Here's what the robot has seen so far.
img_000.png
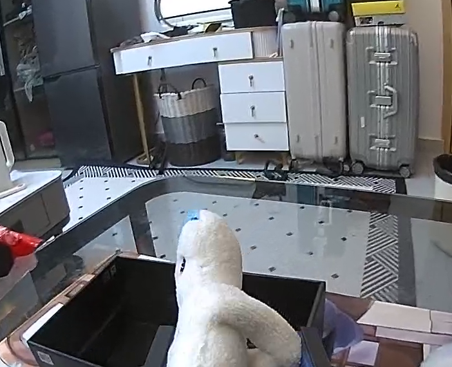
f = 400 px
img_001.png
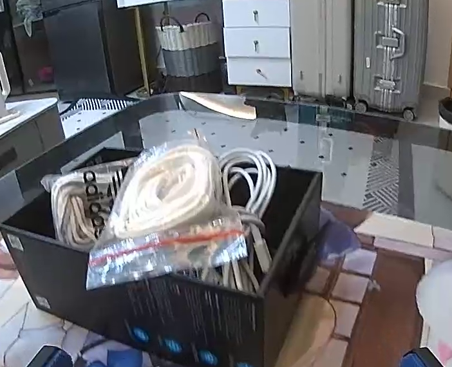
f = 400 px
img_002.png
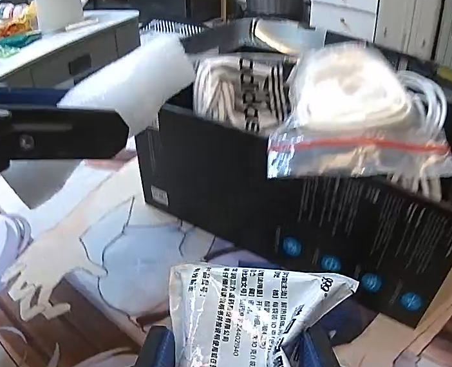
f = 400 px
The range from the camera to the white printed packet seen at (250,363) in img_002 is 0.1 m.
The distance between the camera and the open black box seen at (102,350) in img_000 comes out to 0.3 m.
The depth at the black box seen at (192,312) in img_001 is 0.2 m.
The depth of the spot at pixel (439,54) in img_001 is 2.0 m.
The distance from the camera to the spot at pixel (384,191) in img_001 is 0.4 m.
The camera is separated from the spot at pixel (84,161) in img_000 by 2.5 m.
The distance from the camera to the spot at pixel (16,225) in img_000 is 1.0 m.
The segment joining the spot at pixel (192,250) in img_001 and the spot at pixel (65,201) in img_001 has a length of 0.1 m.
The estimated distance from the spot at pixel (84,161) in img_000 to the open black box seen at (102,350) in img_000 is 2.4 m.
